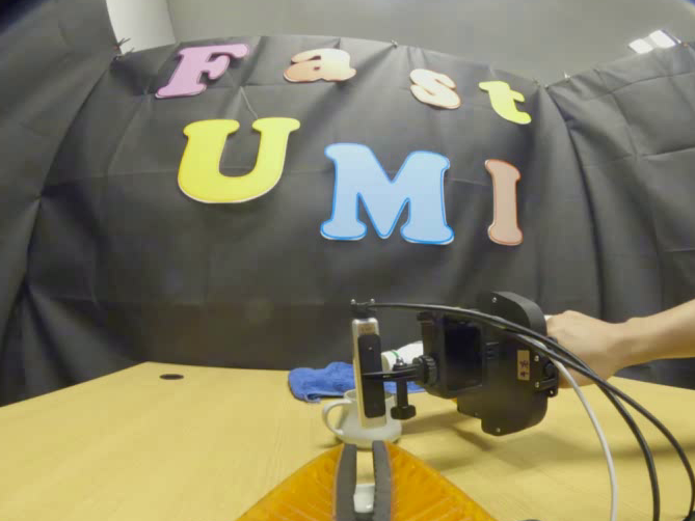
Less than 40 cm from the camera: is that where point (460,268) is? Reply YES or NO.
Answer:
NO.
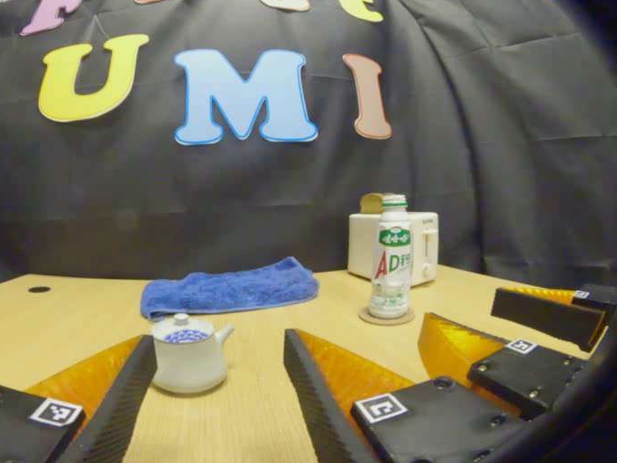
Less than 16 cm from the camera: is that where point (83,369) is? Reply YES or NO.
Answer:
YES.
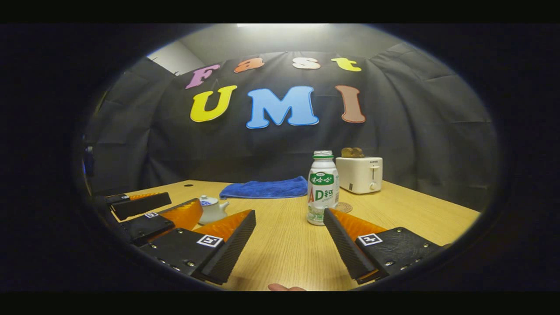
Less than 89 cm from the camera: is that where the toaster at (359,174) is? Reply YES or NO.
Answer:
YES.
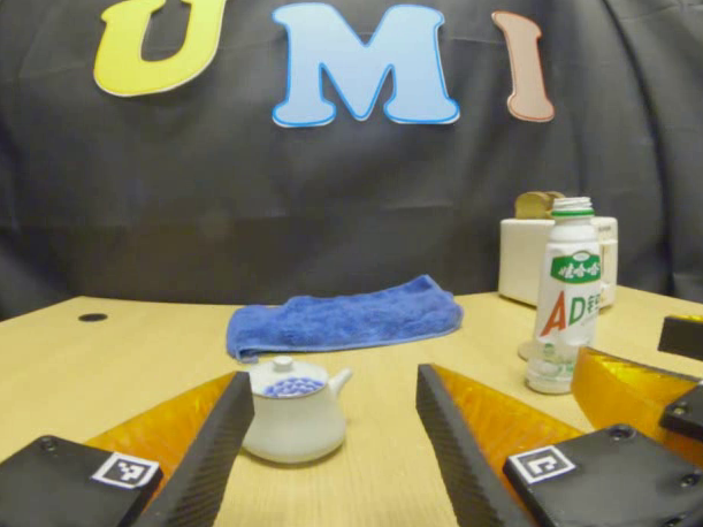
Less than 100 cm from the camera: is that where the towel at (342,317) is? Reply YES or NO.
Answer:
YES.
